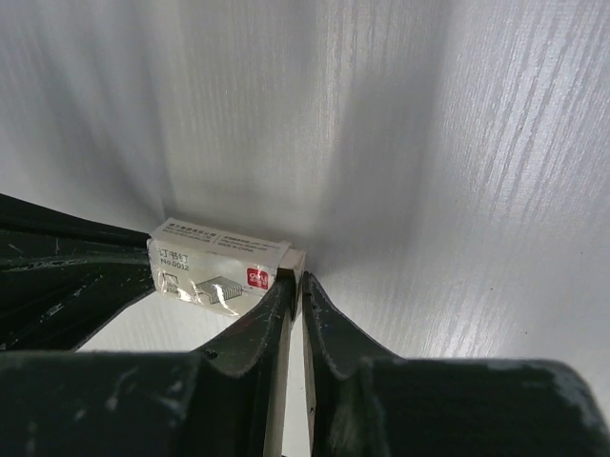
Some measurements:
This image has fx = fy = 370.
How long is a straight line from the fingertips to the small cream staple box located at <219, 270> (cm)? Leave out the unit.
3.0
